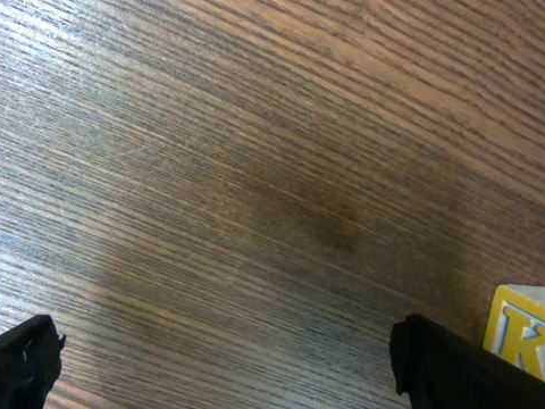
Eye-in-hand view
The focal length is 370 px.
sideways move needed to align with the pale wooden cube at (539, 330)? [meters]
right 0.090

